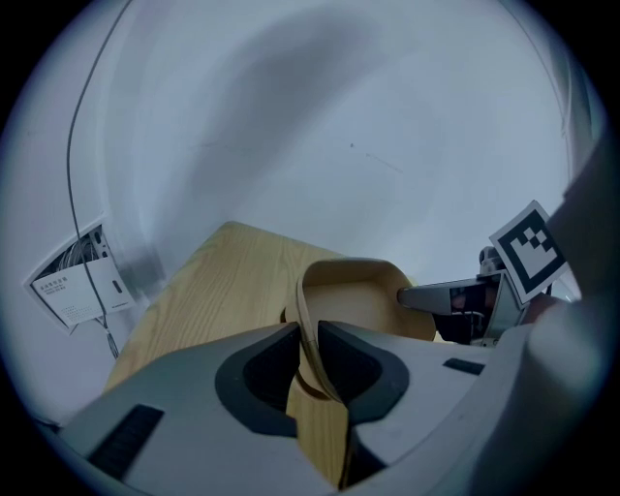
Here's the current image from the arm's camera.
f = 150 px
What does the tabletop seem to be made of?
The tabletop seems to be made of light-coloured wood.
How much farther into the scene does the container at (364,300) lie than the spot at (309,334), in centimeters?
6.4 cm
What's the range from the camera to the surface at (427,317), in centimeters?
14.6 cm
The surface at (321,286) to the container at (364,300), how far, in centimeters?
5.9 cm
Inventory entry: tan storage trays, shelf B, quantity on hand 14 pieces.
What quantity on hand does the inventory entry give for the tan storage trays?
14 pieces
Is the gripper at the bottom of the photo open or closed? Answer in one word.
Closed
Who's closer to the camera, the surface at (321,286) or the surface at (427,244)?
the surface at (321,286)
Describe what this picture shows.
A gripper with black fingertips holds the edge of a tan, open container over a table, while another gripper with a black-and-white square marker reaches in from the right.
